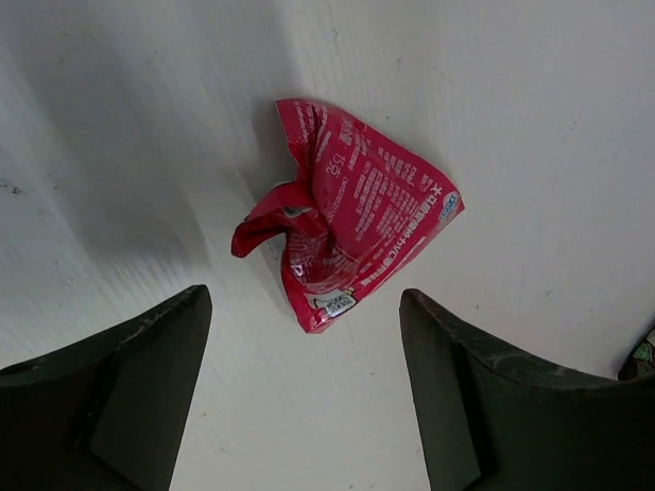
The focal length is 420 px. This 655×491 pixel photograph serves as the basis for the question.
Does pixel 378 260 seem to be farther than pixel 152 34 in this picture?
Yes

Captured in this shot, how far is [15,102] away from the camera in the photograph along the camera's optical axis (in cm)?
11.4

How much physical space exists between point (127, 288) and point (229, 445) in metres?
0.121

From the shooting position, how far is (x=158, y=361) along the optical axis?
0.103 m

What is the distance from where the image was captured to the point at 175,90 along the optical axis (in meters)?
0.126

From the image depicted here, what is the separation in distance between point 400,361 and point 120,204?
172 millimetres

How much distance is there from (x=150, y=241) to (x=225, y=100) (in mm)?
57

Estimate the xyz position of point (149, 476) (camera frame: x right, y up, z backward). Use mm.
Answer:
(-43, -56, -98)

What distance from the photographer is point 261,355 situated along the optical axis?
0.199 metres

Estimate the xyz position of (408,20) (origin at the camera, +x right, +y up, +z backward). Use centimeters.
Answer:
(2.7, 7.5, -13.9)

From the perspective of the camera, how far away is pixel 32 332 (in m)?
0.151

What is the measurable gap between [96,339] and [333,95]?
0.105m

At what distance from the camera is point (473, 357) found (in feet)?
0.270

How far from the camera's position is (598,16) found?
165 millimetres

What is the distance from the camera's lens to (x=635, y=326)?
1.060 feet

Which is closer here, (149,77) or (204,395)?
(149,77)

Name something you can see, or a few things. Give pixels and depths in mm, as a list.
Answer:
- crumpled pink-red packet (347,229): 140 mm
